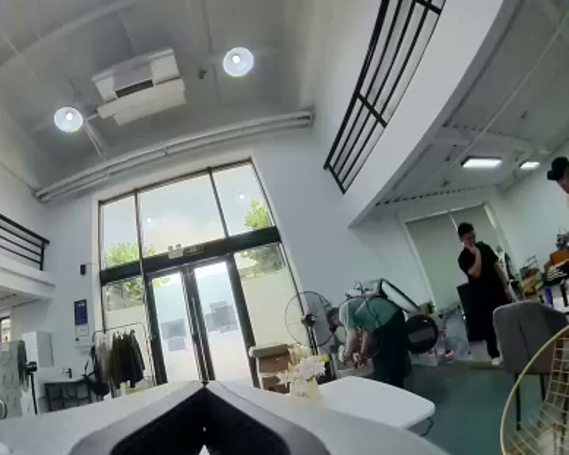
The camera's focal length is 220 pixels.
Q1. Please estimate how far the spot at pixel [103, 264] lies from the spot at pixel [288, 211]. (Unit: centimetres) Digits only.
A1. 356.5

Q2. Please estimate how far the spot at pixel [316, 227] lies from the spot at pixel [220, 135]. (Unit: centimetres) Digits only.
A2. 247.1

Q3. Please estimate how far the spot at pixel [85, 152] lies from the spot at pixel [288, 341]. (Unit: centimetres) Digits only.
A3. 570.7

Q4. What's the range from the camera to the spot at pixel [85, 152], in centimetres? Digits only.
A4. 364.9

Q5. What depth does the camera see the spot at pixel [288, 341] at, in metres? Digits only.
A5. 3.191

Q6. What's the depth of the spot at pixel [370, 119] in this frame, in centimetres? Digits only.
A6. 312.5

